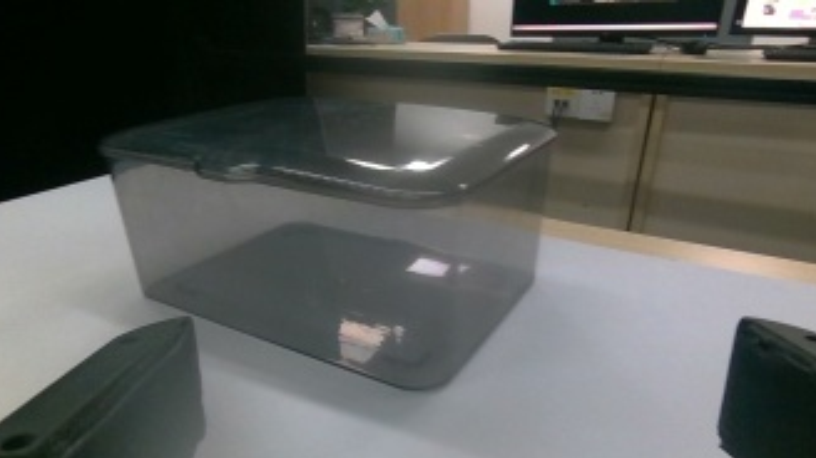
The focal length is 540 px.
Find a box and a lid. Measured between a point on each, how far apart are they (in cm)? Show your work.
Box: at (334, 217), depth ≈ 24.7 cm
Lid: at (396, 155), depth ≈ 25.8 cm
Gap across the image ≈ 4.2 cm
Depth gap = 25.8 − 24.7 = 1.1 cm
Total distance = √(gap across the image² + depth gap²) = √(4.2² + 1.1²) = 4.3 cm
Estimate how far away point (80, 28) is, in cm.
130.0
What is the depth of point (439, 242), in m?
0.231
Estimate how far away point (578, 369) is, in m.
0.283
